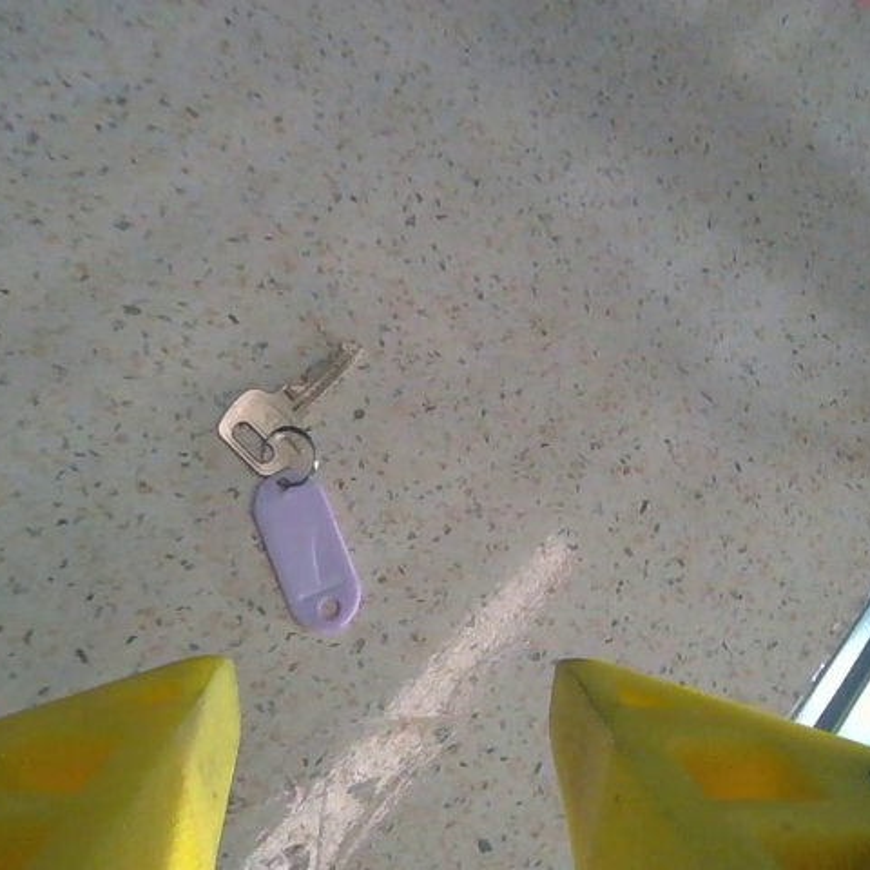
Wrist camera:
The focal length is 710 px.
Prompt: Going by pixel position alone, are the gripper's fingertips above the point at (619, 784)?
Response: yes

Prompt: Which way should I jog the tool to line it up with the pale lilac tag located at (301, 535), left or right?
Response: left

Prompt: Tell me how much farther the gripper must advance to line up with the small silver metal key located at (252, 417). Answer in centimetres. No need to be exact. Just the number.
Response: 12

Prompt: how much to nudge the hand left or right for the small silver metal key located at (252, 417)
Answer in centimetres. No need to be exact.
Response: left 4

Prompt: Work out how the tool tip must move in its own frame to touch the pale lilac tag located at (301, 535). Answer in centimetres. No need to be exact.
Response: left 3, down 5, forward 10

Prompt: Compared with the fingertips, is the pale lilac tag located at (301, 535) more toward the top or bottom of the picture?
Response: top

